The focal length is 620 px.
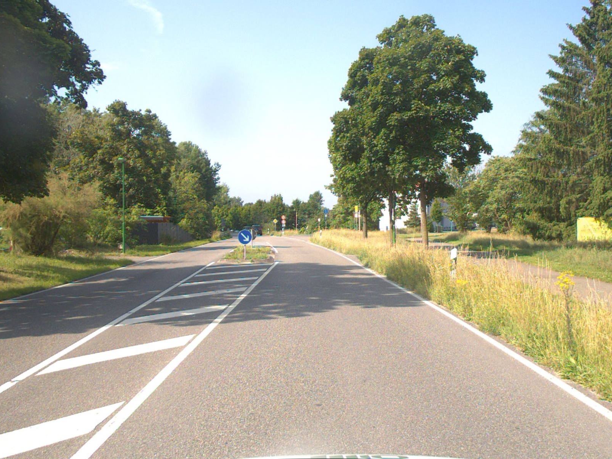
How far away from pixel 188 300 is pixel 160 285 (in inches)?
147

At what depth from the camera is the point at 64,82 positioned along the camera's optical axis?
57.5 ft

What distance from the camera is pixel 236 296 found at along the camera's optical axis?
45.8 feet

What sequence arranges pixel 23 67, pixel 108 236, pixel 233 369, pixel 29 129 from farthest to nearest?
pixel 108 236
pixel 29 129
pixel 23 67
pixel 233 369

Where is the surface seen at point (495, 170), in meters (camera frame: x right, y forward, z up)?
(16.37, 52.70, 4.85)

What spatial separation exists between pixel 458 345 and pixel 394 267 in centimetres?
994

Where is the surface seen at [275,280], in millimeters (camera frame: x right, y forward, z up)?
(-878, 18094, -1429)

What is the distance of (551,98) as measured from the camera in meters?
39.2

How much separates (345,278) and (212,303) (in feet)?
22.7

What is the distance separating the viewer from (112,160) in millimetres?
39037

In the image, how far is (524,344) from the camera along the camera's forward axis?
26.3ft

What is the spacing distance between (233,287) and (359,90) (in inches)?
553

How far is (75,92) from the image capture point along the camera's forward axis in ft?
62.4

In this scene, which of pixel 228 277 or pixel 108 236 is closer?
pixel 228 277

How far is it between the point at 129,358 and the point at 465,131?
22.3 meters

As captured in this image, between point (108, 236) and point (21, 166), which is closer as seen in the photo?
point (21, 166)

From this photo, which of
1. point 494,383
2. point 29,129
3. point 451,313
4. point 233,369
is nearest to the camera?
point 494,383

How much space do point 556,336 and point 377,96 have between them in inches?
710

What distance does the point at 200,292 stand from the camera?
1482cm

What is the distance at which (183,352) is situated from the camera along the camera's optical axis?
7702 mm

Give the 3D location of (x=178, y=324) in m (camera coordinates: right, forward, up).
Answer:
(-2.04, 9.98, -1.45)

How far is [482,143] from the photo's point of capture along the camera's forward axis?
26.3 metres
